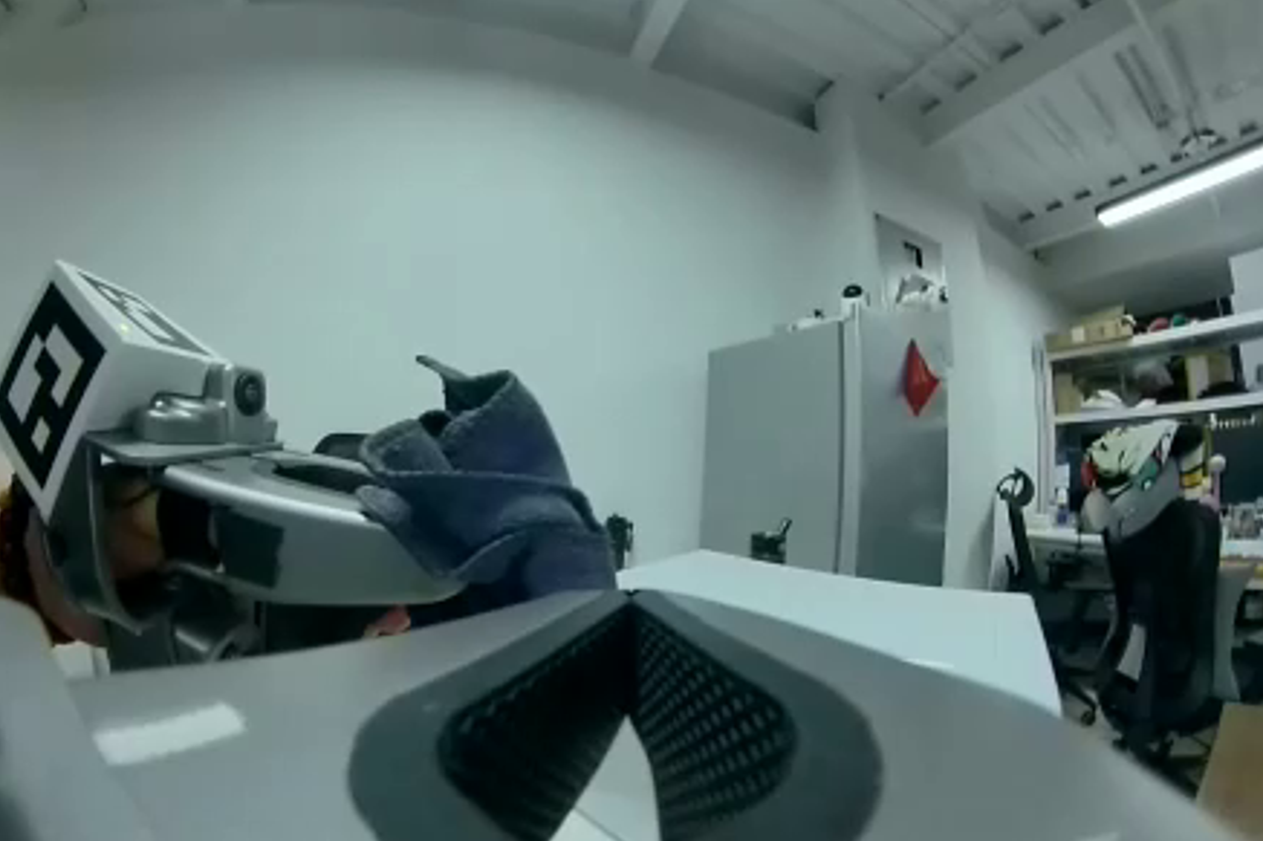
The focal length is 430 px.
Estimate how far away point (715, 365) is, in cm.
135.3
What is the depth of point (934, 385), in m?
1.028
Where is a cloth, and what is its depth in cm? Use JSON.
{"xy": [472, 486], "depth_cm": 12.1}
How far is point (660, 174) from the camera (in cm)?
153.5
